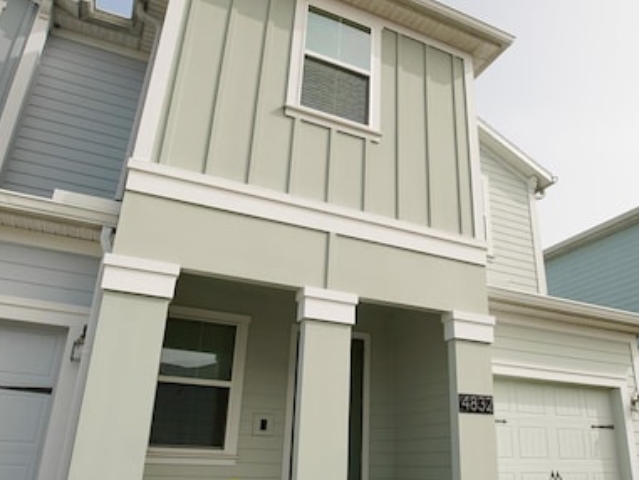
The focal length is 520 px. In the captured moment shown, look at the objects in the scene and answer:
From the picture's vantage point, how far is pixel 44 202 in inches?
186

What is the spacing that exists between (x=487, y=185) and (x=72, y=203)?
6.88 m

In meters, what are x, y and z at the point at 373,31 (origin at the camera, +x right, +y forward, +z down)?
(0.66, 6.22, -2.50)

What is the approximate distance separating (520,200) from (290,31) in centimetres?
578

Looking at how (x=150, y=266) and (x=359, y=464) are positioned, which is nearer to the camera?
(x=150, y=266)

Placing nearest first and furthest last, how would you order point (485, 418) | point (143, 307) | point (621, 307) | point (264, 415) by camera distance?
point (143, 307), point (485, 418), point (264, 415), point (621, 307)

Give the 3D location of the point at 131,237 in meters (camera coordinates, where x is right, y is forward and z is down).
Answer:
(-1.50, 4.36, -0.02)

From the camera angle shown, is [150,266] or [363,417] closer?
[150,266]

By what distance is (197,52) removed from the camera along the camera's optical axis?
17.2 feet

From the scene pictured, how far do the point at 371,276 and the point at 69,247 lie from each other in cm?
280

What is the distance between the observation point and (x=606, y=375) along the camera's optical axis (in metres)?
6.79

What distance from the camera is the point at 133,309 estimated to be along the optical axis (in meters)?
4.18

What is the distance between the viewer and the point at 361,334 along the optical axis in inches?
266

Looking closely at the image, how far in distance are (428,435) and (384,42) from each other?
4.64m

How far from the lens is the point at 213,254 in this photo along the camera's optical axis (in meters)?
4.60

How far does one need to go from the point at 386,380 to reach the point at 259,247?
2.95 metres

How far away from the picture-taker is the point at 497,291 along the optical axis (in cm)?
604

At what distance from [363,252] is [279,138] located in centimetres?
141

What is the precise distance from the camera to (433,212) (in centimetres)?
567

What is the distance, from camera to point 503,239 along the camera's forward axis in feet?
29.4

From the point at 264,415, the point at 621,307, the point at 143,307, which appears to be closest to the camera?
the point at 143,307

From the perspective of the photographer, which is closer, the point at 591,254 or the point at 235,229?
the point at 235,229

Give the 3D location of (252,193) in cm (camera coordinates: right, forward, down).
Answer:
(-61, 490, -43)
